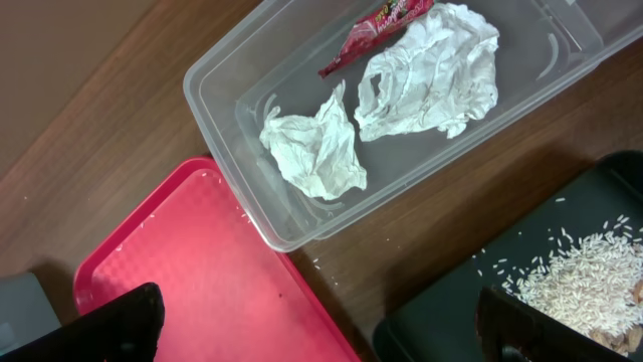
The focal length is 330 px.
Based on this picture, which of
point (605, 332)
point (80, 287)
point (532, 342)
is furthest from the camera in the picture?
point (80, 287)

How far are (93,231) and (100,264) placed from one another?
48 millimetres

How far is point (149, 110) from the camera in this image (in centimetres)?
42.9

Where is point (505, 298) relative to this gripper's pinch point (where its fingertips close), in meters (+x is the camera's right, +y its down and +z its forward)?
(0.048, -0.005, -0.013)

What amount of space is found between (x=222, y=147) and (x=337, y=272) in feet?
0.576

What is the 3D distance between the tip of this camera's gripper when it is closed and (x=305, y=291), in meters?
0.272

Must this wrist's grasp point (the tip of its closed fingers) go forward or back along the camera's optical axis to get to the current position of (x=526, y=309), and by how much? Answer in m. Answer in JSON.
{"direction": "back", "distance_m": 0.019}

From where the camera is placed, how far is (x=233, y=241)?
38.3 cm

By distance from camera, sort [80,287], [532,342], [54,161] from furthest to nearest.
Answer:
[54,161], [80,287], [532,342]

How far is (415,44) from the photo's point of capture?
12.21 inches

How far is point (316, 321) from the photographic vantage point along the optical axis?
1.148ft

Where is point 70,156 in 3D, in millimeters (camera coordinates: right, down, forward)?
(-362, -34, 471)

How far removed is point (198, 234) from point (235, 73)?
7.89 inches

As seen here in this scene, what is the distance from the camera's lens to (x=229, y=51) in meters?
0.277

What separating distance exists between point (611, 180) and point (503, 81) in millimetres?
122

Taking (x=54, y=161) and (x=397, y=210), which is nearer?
(x=397, y=210)

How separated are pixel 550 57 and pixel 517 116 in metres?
0.057

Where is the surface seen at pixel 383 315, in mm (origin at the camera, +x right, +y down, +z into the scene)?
(66, 138, 332)

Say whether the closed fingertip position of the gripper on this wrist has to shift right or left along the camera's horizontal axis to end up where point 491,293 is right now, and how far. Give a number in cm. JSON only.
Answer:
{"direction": "right", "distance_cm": 4.7}

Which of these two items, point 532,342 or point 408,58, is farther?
point 408,58

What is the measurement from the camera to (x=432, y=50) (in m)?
0.303

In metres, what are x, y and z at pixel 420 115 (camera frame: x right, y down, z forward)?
(0.097, -0.062, 0.311)

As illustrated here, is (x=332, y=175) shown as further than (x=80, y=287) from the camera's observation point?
No

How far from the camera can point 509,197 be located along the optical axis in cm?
29.9

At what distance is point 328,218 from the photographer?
13.67 inches

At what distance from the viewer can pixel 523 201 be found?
11.65 inches
